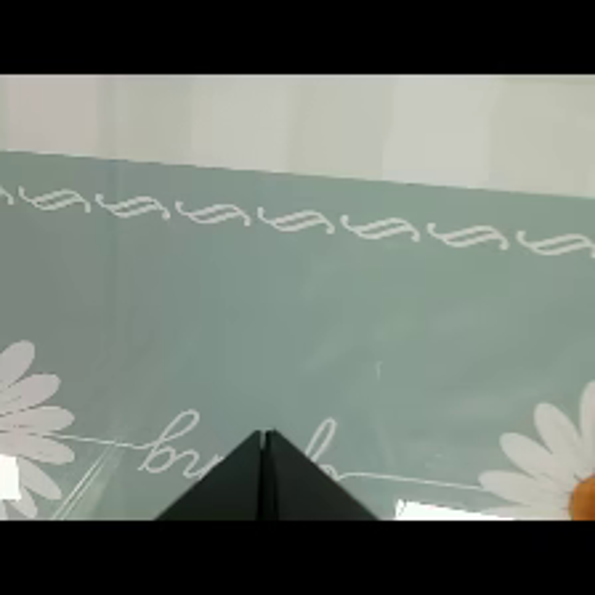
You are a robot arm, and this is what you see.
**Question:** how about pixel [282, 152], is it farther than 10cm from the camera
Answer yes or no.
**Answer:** yes

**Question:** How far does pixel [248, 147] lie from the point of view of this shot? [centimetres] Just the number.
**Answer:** 25.8

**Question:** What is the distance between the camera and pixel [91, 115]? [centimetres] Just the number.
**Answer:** 26.2

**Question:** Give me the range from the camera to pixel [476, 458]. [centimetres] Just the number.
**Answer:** 28.9

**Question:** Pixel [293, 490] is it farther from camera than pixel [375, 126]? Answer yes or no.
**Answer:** no

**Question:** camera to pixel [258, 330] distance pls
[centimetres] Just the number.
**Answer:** 28.3

